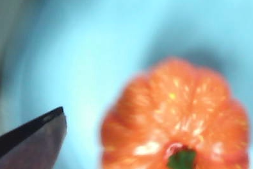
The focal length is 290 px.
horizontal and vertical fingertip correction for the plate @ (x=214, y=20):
right: 0.030 m, then up: 0.028 m
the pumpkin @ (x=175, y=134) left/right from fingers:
right: 0.003 m
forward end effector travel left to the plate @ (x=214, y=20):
0.069 m
